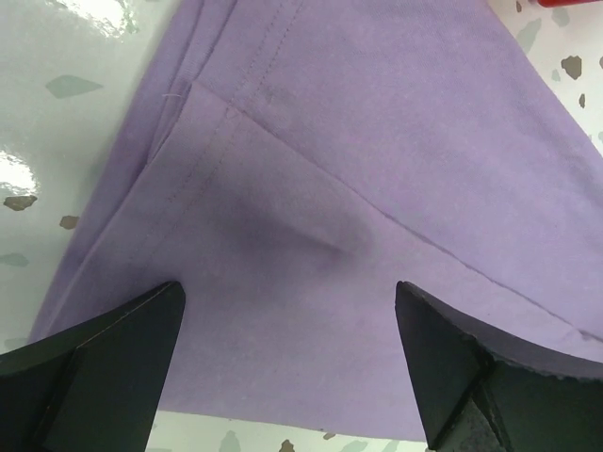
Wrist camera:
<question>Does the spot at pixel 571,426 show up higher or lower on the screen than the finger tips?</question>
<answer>lower</answer>
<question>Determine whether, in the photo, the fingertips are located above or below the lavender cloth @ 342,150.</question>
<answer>below</answer>
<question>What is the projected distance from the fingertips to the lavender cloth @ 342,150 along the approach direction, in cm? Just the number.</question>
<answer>5.2</answer>
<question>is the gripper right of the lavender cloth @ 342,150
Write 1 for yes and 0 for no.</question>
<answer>0</answer>
